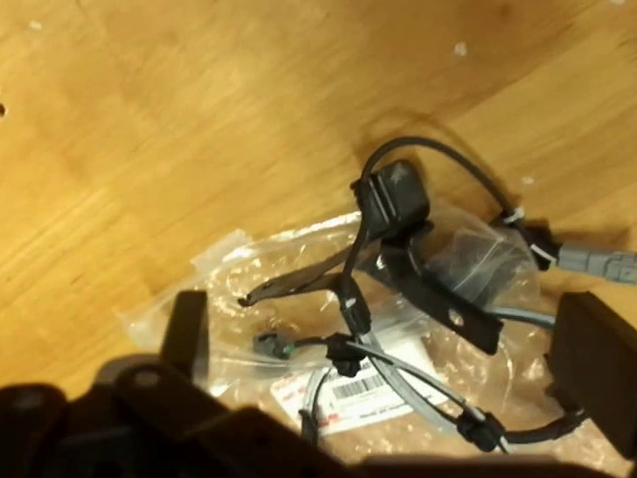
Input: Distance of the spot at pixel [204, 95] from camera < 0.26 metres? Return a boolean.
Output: False
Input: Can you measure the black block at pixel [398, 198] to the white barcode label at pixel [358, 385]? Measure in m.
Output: Roughly 0.12 metres
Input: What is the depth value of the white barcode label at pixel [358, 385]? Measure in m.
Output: Roughly 0.40 metres
